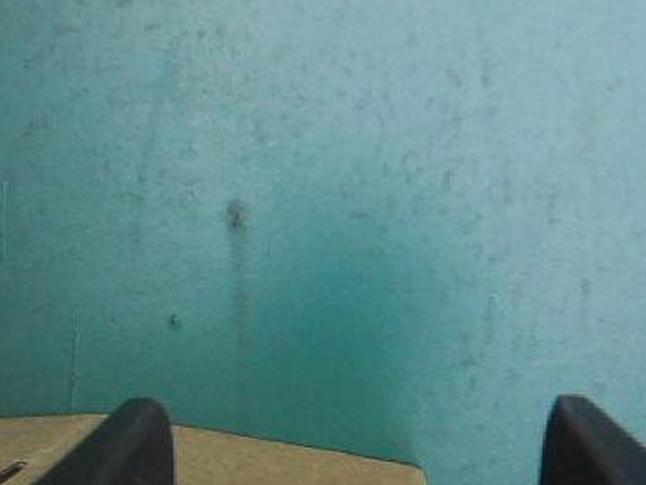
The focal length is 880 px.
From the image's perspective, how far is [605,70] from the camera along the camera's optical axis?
0.272 m

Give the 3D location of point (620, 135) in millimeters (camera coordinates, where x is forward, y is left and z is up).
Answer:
(273, -92, 33)

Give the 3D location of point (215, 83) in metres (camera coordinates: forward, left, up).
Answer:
(0.277, 0.034, 0.050)

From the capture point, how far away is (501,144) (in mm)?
274

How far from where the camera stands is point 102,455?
0.101 m

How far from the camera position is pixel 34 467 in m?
0.225

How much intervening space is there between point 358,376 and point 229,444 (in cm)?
4.5

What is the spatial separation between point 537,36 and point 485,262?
0.236ft

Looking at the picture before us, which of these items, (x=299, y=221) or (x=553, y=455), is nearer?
(x=553, y=455)

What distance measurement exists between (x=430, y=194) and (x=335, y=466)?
0.287 feet

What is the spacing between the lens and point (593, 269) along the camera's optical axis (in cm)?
27.4

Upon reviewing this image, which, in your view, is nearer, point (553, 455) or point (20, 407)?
point (553, 455)

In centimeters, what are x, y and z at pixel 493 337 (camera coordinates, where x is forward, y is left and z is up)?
(27.6, -5.3, -3.0)

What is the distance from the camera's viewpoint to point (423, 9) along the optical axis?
27.5 centimetres

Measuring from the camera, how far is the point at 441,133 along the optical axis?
275 millimetres

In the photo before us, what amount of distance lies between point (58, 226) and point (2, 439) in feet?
0.216

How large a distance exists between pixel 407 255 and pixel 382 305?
1.8cm

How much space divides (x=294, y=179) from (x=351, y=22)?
0.052 meters

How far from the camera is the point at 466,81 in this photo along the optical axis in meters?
0.275

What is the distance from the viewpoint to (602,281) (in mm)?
274
